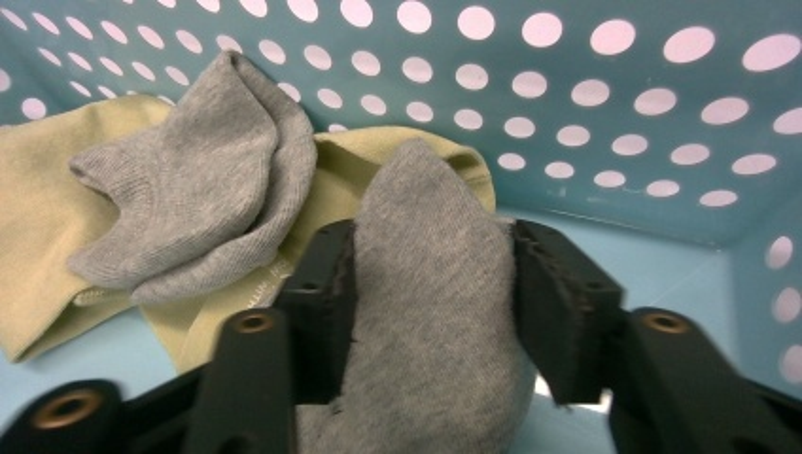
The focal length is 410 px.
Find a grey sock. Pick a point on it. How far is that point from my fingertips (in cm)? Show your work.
Where the fingertips would meet: pixel (432, 251), depth ≈ 11.2 cm
Grey sock: pixel (178, 174), depth ≈ 13.8 cm
Ahead = object depth - fingertip depth = 13.8 - 11.2 = 2.6 cm
Right of the fingertips ≈ -8.3 cm
Down from the fingertips ≈ -2.4 cm
Distance = √(ahead² + right² + down²) = √(2.6² + (-8.3)² + (-2.4)²) = 9.0 cm
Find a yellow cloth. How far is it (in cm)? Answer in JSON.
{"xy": [57, 216], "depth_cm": 13.9}
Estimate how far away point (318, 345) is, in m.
0.069
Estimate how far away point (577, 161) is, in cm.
12.3
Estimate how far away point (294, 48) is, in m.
0.119
